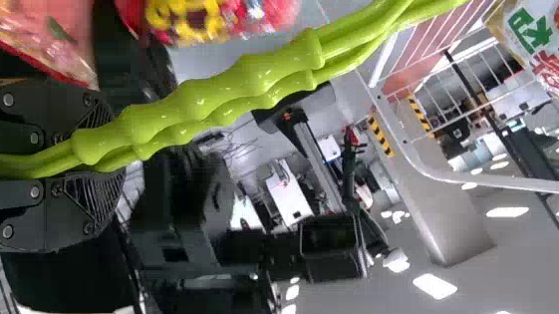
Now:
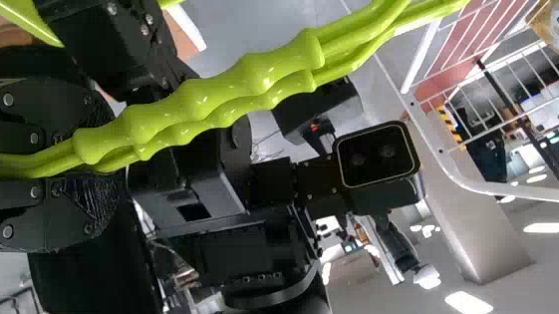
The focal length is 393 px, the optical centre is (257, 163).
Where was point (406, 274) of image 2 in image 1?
[376, 258]
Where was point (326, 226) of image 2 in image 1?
[299, 214]
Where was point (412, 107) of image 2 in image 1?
[378, 100]
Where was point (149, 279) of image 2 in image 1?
[126, 268]
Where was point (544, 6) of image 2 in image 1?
[497, 8]
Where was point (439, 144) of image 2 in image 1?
[404, 134]
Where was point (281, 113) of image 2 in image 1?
hidden
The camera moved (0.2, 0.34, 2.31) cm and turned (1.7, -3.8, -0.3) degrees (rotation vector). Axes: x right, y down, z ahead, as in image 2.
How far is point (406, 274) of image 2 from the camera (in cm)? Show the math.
Same point in image 1: (376, 258)
Lens distortion: small
Corrected for the turn = (376, 258) rotated by (-1.7, 3.8, 0.3) degrees = (406, 273)
Shift in y = 273 - 274 = -1 px, too small to triangulate
Depth ≈ 237.1 cm
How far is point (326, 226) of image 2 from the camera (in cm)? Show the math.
Same point in image 1: (299, 214)
Lens distortion: small
Corrected for the turn = (299, 214) rotated by (-1.7, 3.8, 0.3) degrees = (326, 227)
Shift in y = 227 - 226 = 1 px, too small to triangulate
Depth ≈ 624.9 cm
